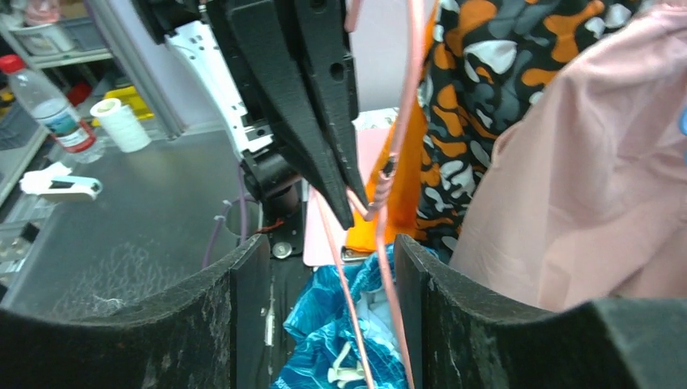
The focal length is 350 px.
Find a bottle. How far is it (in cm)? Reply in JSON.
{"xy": [39, 96], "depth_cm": 64.5}
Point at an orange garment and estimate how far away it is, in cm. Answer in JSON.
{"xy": [404, 198], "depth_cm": 51.8}
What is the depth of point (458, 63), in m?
0.320
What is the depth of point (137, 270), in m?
0.569
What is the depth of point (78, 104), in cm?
235.9
